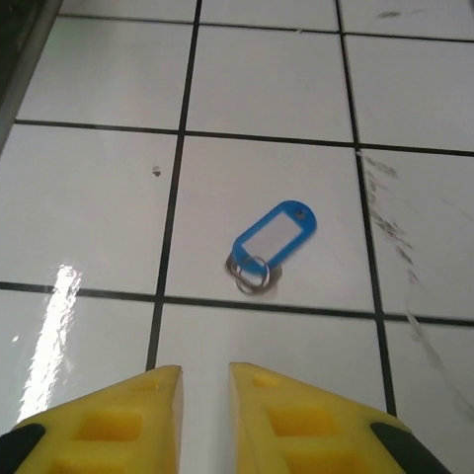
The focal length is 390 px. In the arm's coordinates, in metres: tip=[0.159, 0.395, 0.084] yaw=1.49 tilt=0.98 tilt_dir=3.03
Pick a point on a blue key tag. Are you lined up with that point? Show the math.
Blue key tag: pixel (275, 237)
Where the gripper would land, going straight down: (197, 416)
Gap right in the picture: about 0.039 m
Gap up in the picture: about 0.080 m
Picture right, in the arm's axes = (cos(yaw), sin(yaw)) = (cos(1.49), sin(1.49)) = (0.081, 0.997)
Picture up, in the arm's axes = (-sin(yaw), cos(yaw)) = (-0.997, 0.081)
Move = gap right * picture right + gap up * picture up = 0.039 * (0.081, 0.997) + 0.080 * (-0.997, 0.081) = (-0.077, 0.045) m
Goal = tip + move = (0.159, 0.395) + (-0.077, 0.045) = (0.082, 0.440) m
Distance to move = sqrt((-0.077)^2 + 0.045^2) = 0.089 m
Lined up (within 0.02 m)? 0.089 >= 0.02, so no
